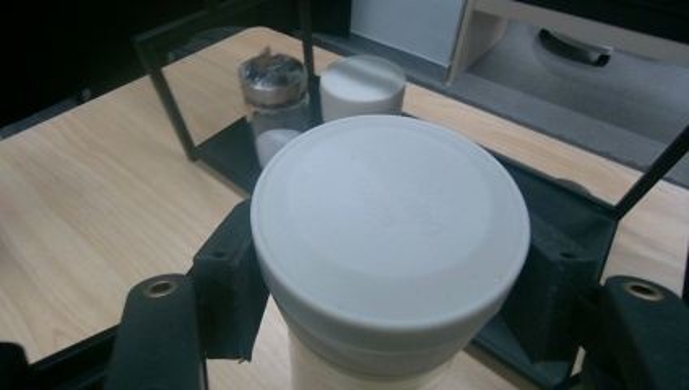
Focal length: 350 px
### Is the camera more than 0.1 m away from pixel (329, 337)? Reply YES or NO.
NO.

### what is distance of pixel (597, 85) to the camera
1.80 m.

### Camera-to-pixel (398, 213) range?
0.08 m.

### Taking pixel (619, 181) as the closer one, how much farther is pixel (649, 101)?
1.31 m.

